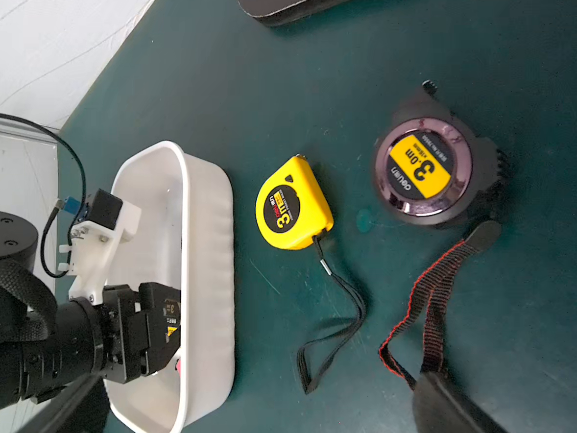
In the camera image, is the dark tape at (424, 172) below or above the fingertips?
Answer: Above
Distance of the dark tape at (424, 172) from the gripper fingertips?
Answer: 0.137 m
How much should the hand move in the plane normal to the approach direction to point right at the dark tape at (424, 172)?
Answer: Right: 0.089 m, up: 0.027 m
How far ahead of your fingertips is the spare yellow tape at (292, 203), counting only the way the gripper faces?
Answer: 0.161 m
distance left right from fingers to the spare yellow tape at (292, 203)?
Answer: Right: 0.029 m
